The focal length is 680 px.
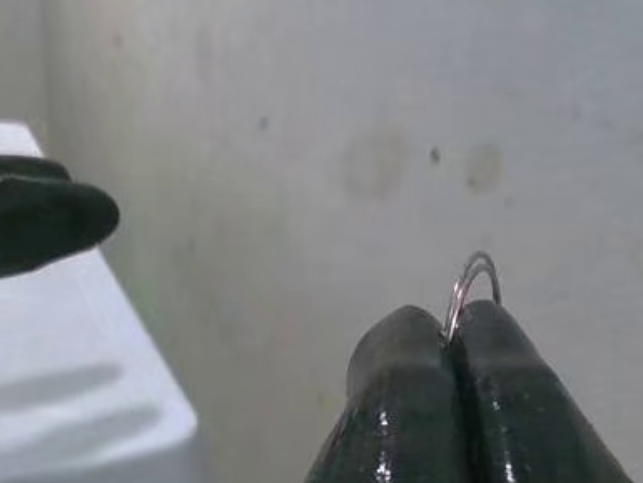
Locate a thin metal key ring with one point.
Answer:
[468,276]

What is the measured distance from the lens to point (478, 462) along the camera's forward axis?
0.06 meters

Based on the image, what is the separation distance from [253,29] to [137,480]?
1.230 feet

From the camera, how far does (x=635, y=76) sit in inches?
9.38

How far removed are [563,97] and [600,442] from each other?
230mm

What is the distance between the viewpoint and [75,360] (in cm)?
40.9

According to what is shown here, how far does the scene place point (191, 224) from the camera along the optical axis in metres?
0.77

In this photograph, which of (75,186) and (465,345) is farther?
(75,186)

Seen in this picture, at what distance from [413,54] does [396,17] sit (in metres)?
0.03

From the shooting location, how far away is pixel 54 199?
19.6cm

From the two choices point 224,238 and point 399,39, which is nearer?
point 399,39

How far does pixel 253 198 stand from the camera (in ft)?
1.98

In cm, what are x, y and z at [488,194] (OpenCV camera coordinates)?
(7.9, -2.2, 31.6)

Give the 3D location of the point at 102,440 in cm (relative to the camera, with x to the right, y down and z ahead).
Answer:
(-10.9, 10.0, 34.5)

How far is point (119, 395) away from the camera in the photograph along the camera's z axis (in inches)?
15.03

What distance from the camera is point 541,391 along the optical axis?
6.9 centimetres

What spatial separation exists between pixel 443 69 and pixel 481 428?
11.89 inches

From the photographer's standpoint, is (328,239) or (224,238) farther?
(224,238)
